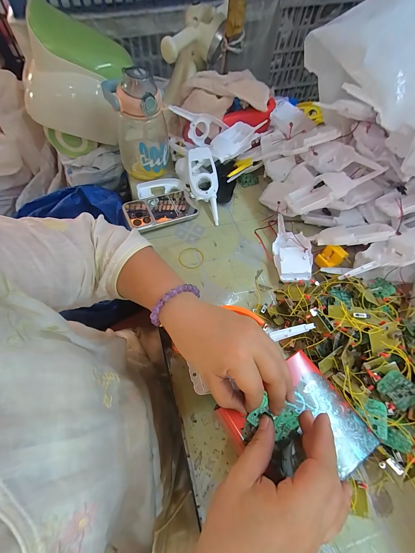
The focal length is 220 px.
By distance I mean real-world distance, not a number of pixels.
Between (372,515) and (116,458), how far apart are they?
0.300 meters

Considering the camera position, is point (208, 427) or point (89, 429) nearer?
point (89, 429)

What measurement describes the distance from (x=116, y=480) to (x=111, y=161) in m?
0.710

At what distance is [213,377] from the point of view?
0.196m

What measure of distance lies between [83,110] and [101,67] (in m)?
0.099

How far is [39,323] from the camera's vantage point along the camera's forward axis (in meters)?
0.212

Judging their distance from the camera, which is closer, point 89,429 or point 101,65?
point 89,429

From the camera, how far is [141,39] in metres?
0.764

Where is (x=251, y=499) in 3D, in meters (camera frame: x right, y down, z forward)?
(0.030, 0.157, 0.142)

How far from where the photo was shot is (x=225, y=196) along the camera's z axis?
0.516m

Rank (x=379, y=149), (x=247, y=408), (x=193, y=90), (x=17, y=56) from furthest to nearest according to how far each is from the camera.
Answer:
(x=17, y=56) → (x=193, y=90) → (x=379, y=149) → (x=247, y=408)

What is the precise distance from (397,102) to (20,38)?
38.23 inches

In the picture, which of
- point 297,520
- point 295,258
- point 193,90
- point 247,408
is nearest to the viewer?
point 297,520

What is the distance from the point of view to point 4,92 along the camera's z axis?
3.018 feet

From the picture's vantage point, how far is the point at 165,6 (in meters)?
0.739

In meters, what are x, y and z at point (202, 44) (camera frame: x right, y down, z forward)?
(-0.016, -0.506, 0.549)

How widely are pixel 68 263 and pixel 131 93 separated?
35.5 centimetres

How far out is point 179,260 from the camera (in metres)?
0.430

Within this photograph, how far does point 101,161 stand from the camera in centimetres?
64.8

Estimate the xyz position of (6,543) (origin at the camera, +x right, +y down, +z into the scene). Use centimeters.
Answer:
(-13.4, 17.9, 12.2)

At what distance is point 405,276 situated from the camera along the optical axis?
1.327 ft

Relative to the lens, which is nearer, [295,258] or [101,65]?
[295,258]

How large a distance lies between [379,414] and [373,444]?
0.075 meters
